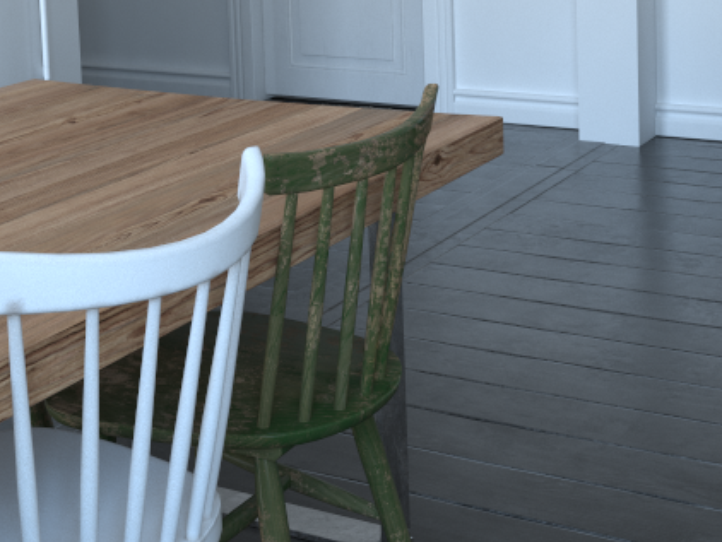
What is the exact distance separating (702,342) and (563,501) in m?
0.85

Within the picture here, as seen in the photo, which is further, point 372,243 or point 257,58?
point 257,58

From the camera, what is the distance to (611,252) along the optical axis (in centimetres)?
416

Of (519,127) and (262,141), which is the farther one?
(519,127)

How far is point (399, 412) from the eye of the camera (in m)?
2.60

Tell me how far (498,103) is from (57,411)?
383 cm

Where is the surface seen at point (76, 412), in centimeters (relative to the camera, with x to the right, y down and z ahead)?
(-38, 18, 210)

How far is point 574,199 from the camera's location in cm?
468

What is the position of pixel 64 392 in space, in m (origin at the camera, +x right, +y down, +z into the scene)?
(-0.41, 0.16, 2.17)

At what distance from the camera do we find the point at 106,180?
2.19m

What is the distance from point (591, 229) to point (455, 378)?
1.15m

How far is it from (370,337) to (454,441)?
1012 mm

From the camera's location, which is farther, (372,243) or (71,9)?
(71,9)

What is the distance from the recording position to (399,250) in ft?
6.89

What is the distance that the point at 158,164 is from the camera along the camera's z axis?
2.27m

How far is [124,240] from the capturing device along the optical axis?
6.19 feet

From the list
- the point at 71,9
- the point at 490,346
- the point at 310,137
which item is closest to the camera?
the point at 310,137

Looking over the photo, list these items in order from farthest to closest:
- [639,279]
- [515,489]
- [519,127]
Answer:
[519,127]
[639,279]
[515,489]

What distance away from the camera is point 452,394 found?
10.7 ft

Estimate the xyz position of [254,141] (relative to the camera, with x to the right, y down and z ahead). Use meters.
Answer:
(-0.17, -0.20, 2.39)

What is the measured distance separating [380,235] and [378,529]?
82 cm

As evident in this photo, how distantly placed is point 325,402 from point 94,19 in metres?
4.82

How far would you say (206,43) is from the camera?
20.8 ft
